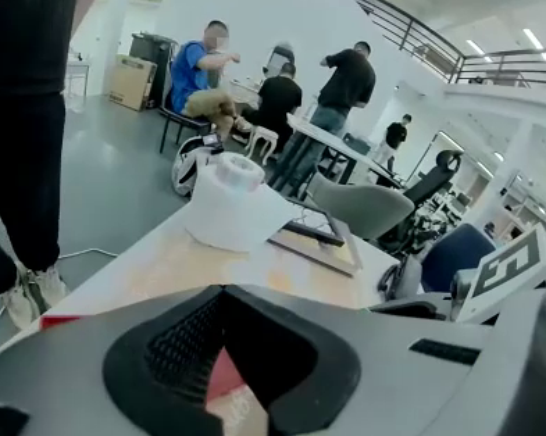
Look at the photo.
1. Pixel (256, 136) and pixel (373, 193): which one is nearer to the camera?
pixel (373, 193)
2. Tell me if pixel (270, 13) is farther away than pixel (185, 167). Reply YES or NO.
YES
3. What's the camera depth reading for pixel (243, 124)? Report lengths in feet.
5.6 ft
4. Pixel (145, 308): more than 0.2 ft from the lens or not? Reply YES or NO.
YES
5. Please report the distance between the lens and pixel (228, 145). Report lengths in feet.
8.1 ft
6. Now find how far pixel (270, 13) is from pixel (256, 136). Report lengths in feet.
6.2 ft
